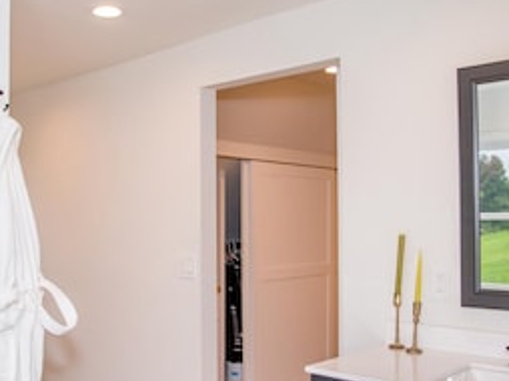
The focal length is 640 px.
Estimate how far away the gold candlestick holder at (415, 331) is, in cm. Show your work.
Edge pixels: (413, 301), (414, 354)
Real span ≈ 21.3 cm
Apparent span = √((414 − 413)² + (354 − 301)²) = 53 px
Depth = focal length × real span / apparent span = 640 × 21.3 / 53 = 257.2 cm
